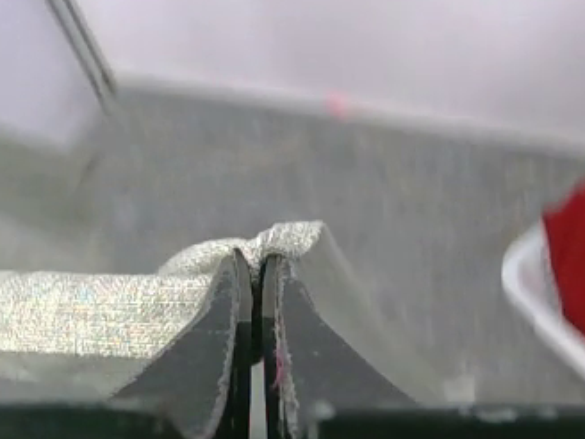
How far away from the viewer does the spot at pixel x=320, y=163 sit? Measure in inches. 33.7
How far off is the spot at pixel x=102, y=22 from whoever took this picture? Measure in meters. 1.010
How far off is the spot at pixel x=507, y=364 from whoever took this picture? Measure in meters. 0.637
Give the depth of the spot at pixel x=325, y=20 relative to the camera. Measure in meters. 0.820
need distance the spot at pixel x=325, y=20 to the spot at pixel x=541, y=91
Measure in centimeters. 25.9
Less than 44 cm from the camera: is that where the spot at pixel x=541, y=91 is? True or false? false
